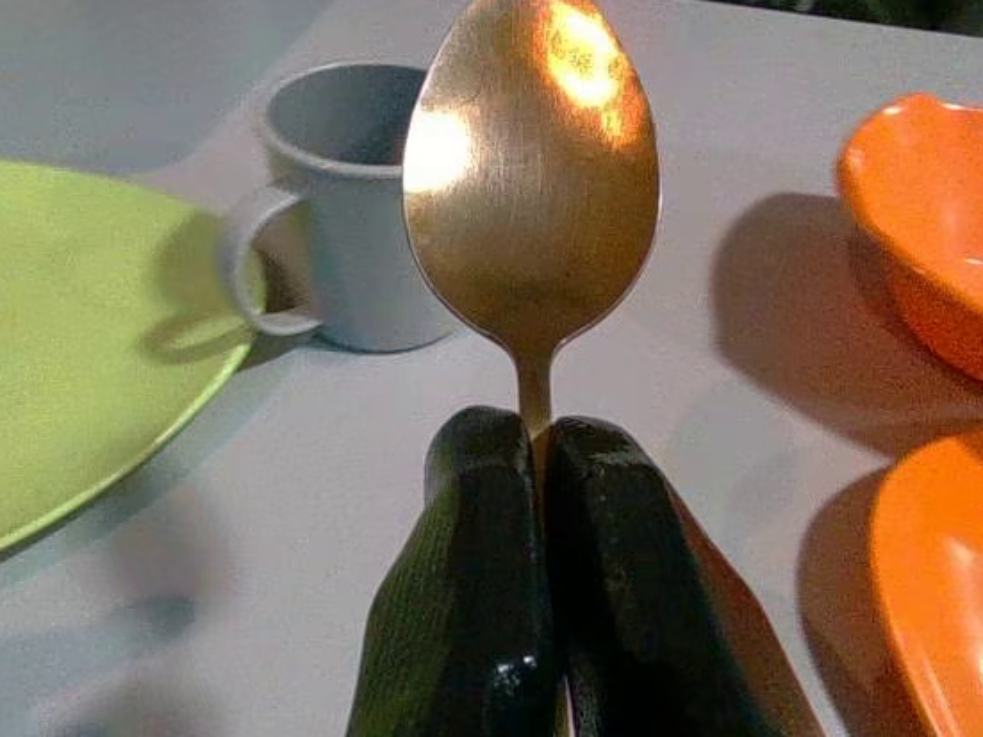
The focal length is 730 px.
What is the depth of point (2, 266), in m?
0.279
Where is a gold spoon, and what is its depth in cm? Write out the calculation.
Pixel: (532, 154)
Opposite edges: (403, 165), (638, 273)
Span in pixels = sqrt((638 - 403)**2 + (273 - 165)**2) = 259 px
Physical span ~ 4.1 cm
Depth = focal length * physical span / span in pixels = 730 * 4.1 / 259 = 11.6 cm
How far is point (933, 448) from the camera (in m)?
0.228
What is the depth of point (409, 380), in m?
0.253
